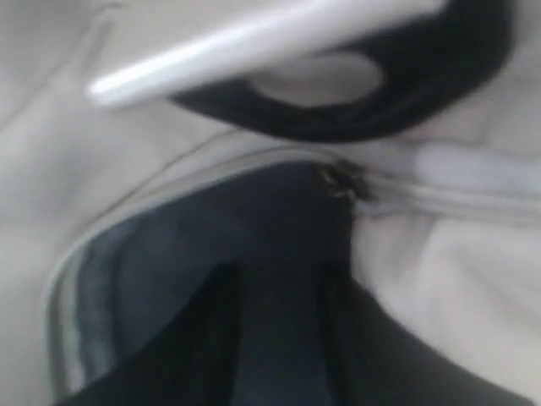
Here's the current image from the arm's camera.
What is the depth value of point (320, 273)?

Around 115 mm

Measure the straight-line distance from point (243, 357) to point (320, 273).

Around 34 mm

What's the as-the-crow-flies distance from point (215, 368) to point (135, 364)?

Around 19 mm

